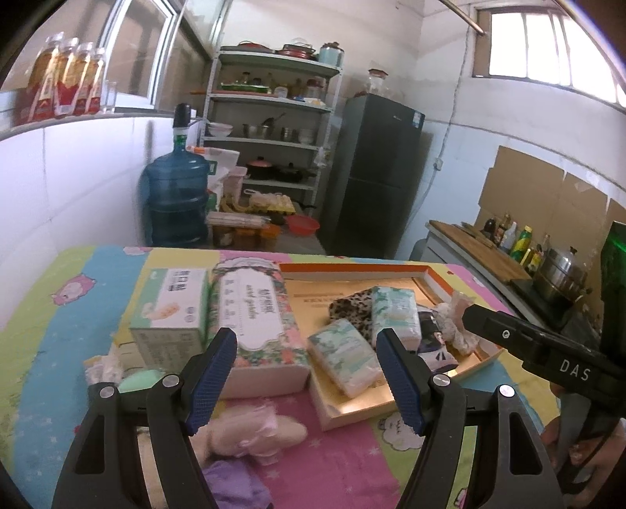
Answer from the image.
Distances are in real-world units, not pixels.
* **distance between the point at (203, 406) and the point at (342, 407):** 0.17 meters
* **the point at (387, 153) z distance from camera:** 1.72 meters
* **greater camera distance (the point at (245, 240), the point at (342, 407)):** The point at (245, 240)
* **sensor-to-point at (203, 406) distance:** 0.07 meters
